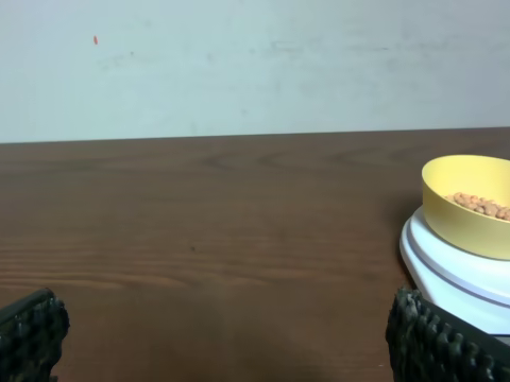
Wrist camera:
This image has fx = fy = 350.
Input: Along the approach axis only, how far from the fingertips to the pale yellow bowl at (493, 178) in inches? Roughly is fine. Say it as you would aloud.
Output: Nine inches.
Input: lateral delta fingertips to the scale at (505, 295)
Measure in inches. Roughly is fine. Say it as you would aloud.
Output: Right eight inches.
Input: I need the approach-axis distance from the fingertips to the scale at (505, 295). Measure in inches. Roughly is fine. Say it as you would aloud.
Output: Five inches.
